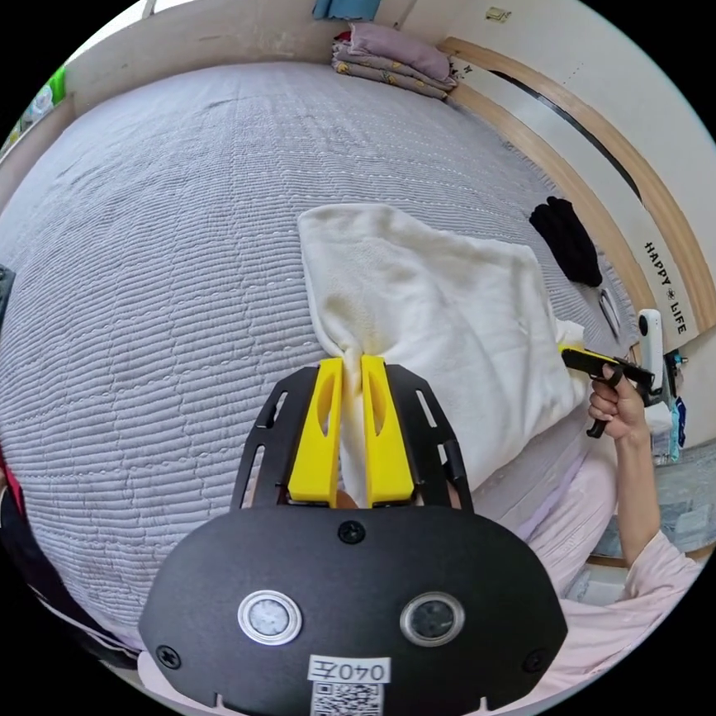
Q: The point at (278, 226) and the point at (533, 192): which of them is farther from the lens?
A: The point at (533, 192)
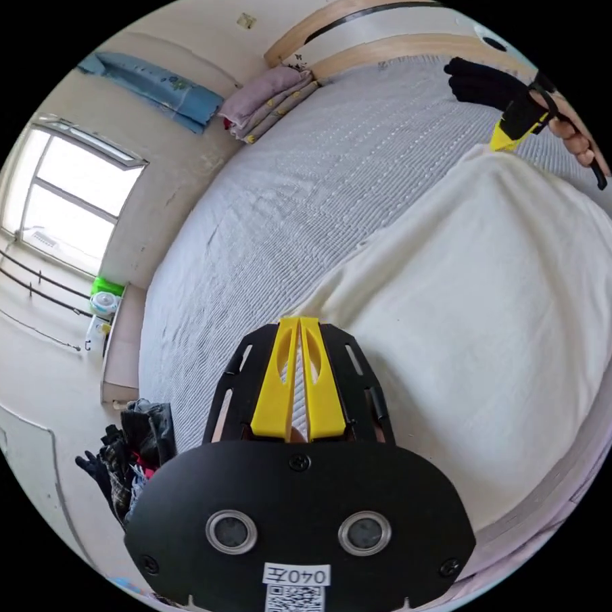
Q: The point at (341, 213) and the point at (169, 203): which of them is farther from the lens?
A: The point at (169, 203)
